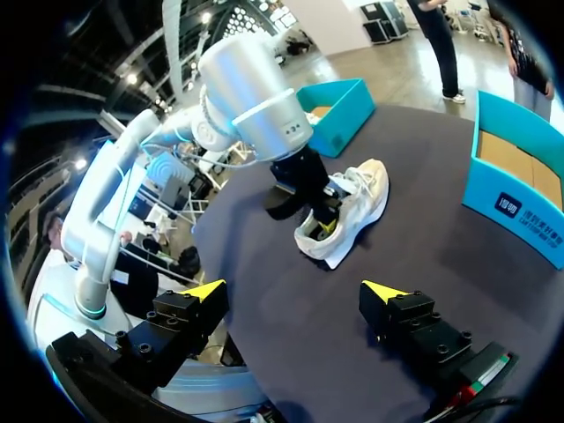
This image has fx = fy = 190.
Operator: depth from camera for the white shoe at (352,211)
Measure in cm. Number only.
Robot: 35.4
Operator: Straight-line distance, the white shoe at (352,211) to the point at (384,306) in cm? Number only.
Robot: 29.0
Operator: Would you say the point at (396,266) is behind the point at (184,243), depth-wise, from the camera's view?
Robot: No
